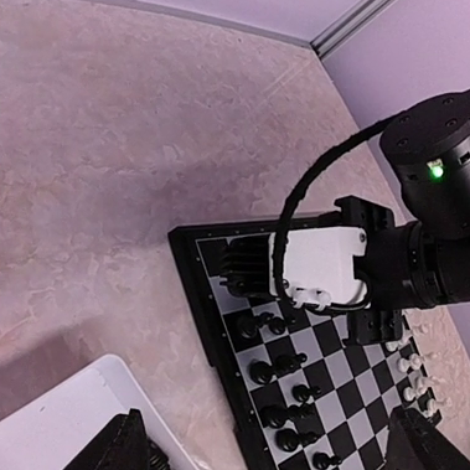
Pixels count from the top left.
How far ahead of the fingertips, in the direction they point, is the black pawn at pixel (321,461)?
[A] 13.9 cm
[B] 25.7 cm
A
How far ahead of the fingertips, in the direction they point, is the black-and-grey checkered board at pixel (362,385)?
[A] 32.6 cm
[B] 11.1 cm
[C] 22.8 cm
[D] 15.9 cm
C
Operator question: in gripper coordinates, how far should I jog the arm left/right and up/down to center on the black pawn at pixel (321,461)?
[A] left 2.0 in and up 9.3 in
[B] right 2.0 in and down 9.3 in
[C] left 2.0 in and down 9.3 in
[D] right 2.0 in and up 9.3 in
B
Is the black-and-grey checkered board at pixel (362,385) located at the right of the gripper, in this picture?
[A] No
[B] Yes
B
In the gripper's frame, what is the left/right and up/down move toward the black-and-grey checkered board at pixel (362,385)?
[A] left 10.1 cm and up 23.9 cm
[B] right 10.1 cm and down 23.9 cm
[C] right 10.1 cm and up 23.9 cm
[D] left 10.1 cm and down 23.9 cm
B
